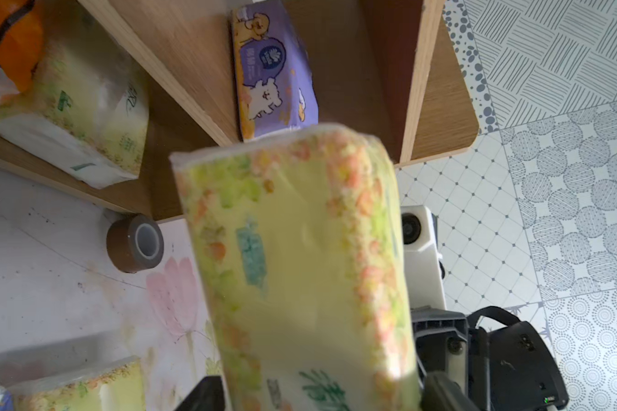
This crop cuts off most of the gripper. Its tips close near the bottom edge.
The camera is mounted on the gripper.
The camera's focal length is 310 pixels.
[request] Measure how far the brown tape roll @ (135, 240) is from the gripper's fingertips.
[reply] 30.7 centimetres
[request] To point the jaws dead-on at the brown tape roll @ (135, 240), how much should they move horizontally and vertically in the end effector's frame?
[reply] left by 20.0 centimetres / down by 8.0 centimetres
